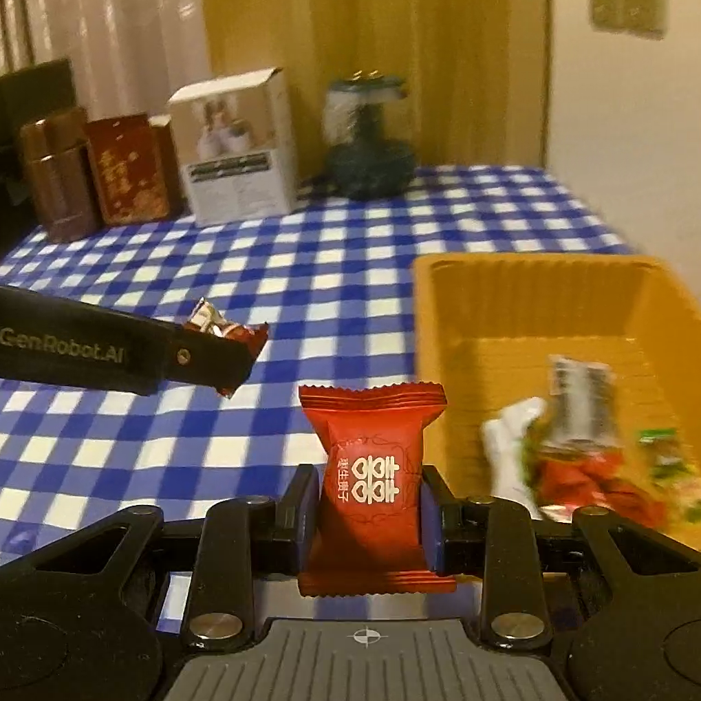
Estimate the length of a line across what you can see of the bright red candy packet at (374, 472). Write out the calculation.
Physical size ≈ 5.5 cm
Opposite edges: (372, 388), (377, 592)
Size in the image = sqrt((377 - 372)^2 + (592 - 388)^2) = 204 px
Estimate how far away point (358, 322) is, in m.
0.44
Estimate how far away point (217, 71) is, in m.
0.65
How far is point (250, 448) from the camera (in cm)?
33.3
